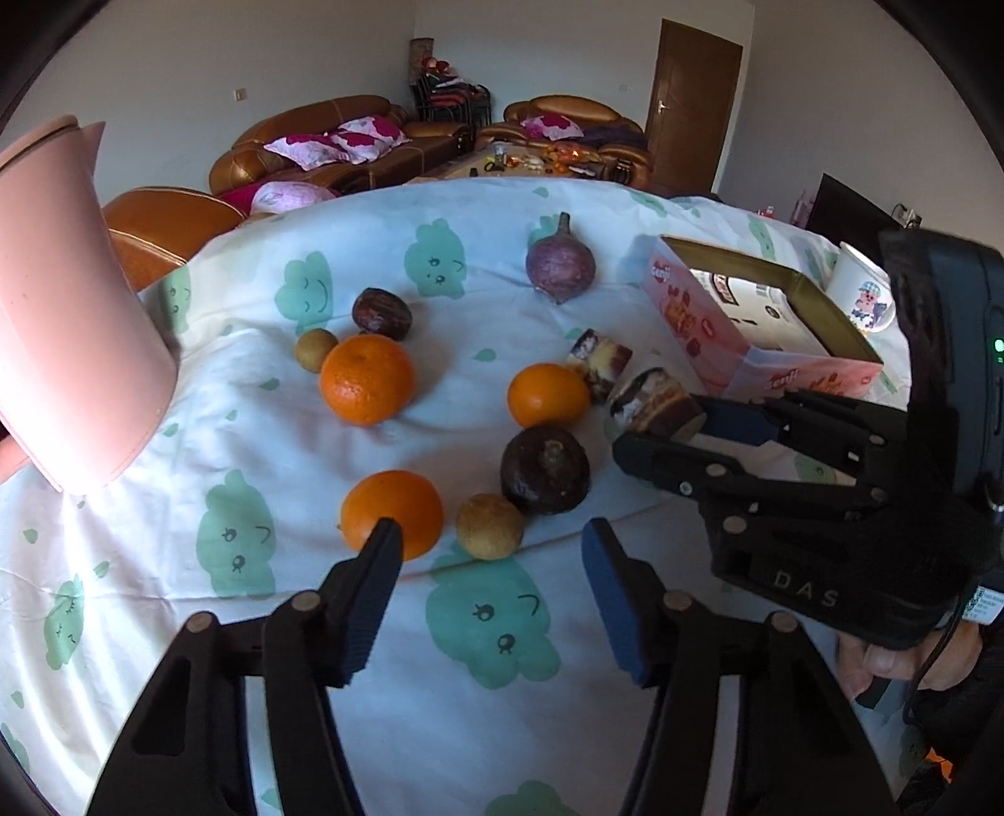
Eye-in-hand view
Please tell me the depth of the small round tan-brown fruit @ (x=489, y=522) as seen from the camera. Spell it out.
fourteen centimetres

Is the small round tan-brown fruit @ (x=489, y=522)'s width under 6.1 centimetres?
yes

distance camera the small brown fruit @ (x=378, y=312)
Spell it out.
twenty-one centimetres

